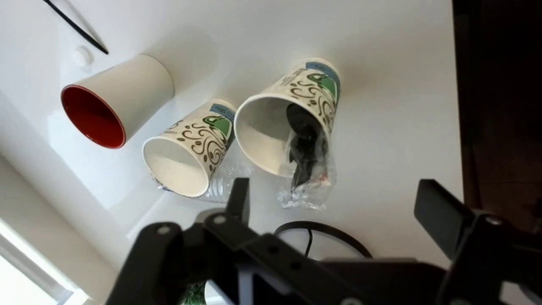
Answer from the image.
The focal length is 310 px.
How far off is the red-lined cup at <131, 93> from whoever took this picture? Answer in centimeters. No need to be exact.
The red-lined cup at <131, 93> sits about 36cm away.
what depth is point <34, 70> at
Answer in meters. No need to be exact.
Estimated at 0.53m.
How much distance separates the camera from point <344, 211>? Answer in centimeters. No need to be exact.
Looks like 45cm.
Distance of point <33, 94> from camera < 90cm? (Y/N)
Y
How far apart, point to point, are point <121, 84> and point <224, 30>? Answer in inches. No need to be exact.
Close to 5in.
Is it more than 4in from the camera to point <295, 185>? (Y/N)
Y
